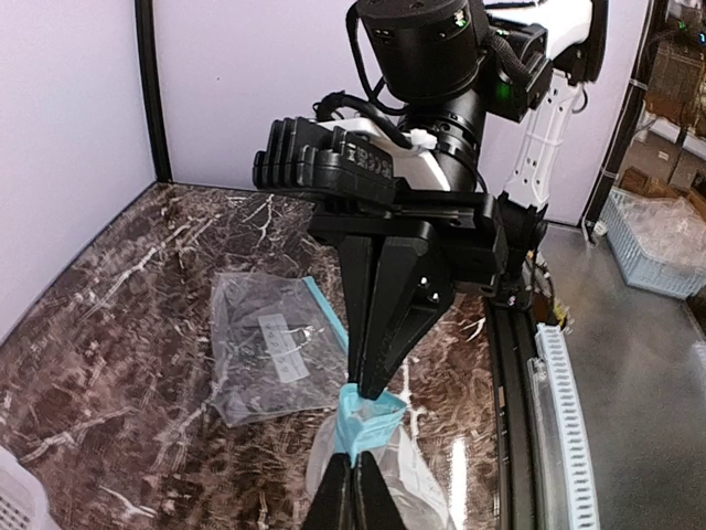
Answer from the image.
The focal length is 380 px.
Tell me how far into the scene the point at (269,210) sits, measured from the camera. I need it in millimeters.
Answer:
720 millimeters.
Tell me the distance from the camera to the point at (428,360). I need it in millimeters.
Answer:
467 millimeters.
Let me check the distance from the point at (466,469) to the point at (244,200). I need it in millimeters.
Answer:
624 millimeters.
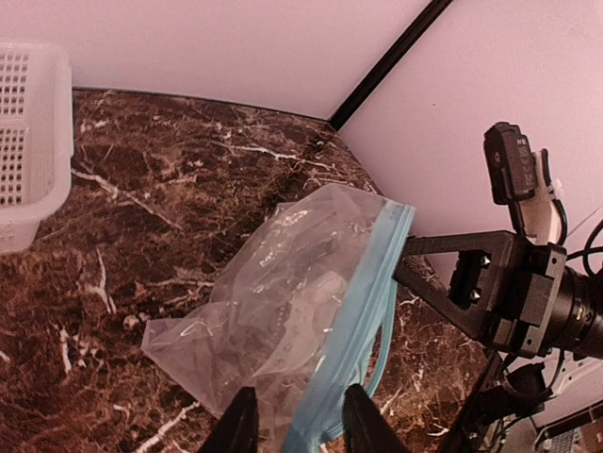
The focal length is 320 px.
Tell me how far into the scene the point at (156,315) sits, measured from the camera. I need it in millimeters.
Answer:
288 millimeters.
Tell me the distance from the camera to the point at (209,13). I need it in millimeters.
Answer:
442 millimeters.
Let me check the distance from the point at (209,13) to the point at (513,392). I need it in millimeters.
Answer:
798 millimeters.
